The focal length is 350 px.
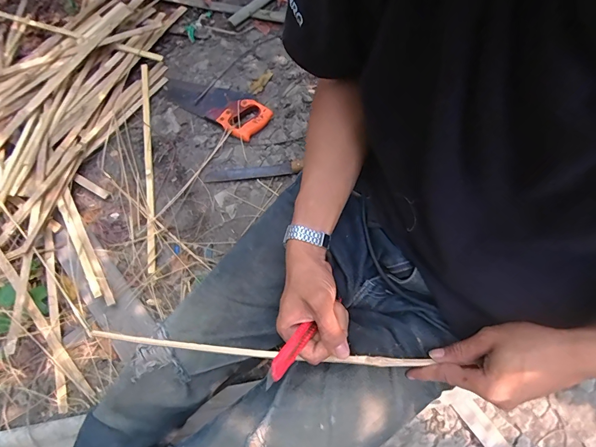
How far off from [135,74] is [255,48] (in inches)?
13.96

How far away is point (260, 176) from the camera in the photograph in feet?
2.85

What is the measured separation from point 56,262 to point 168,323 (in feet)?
1.54

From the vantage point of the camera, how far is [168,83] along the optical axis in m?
0.99

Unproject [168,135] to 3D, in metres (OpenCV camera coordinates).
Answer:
(-0.347, -0.235, 0.924)

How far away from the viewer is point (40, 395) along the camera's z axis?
2.253 ft

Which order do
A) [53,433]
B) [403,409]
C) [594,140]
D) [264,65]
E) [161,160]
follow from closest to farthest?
[594,140] → [403,409] → [53,433] → [161,160] → [264,65]

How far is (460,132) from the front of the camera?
0.29 m

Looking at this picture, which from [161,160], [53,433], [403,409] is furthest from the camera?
[161,160]

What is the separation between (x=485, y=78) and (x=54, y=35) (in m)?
1.23

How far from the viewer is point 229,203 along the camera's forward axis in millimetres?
863

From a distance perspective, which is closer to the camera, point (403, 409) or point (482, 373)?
point (482, 373)

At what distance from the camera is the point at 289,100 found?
0.96 m

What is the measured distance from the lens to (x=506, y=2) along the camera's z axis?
0.21 metres

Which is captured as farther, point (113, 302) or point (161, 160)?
point (161, 160)

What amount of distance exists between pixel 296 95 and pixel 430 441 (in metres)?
0.86

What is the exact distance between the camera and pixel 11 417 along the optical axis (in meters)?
0.67

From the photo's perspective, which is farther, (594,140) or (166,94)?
(166,94)

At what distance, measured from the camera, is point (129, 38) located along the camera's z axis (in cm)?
101.4

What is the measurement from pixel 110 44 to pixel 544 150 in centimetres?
113.5

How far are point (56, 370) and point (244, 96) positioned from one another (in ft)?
2.59

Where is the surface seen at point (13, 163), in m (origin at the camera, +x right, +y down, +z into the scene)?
(-0.693, -0.145, 0.835)

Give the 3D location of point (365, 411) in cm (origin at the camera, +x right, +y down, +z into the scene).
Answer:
(7.7, 21.5, 40.1)
